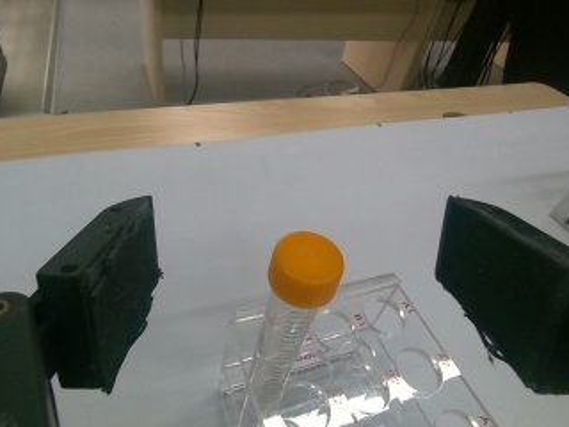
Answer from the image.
Is the surface at 342,328 farther from the camera than the surface at 479,310? -> Yes
Estimate depth: the surface at 470,162. Answer in m. -> 0.398 meters
what is distance between the surface at 18,233 and the surface at 342,328
Answer in m. -> 0.217 meters
the surface at 18,233 further from lens than the surface at 502,205 -> No
Please give distance of the surface at 351,161 from the surface at 6,120. Answer in m. -> 0.337 meters
What is the distance between the camera and the surface at 6,120? Answer in m. -> 0.358 meters
i need the depth for the surface at 351,161
Answer in m. -> 0.366 meters
